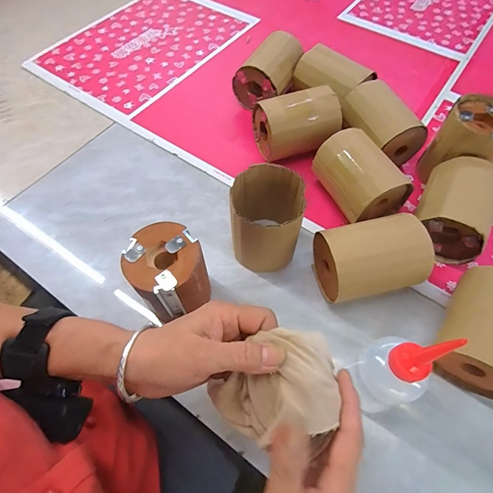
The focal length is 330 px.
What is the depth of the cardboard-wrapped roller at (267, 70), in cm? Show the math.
Opposite edges: (298, 40), (240, 103)
Real span ≈ 14.8 cm
Span in pixels = √((298 - 240)² + (103 - 40)²) = 86 px
Depth = focal length · real span / span in pixels = 330 · 14.8 / 86 = 56.8 cm
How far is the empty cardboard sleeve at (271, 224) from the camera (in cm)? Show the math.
Opposite edges: (265, 162), (265, 272)
Real span ≈ 13.3 cm
Span in pixels = 272 - 162 = 110 px
Depth = focal length · real span / span in pixels = 330 · 13.3 / 110 = 39.9 cm
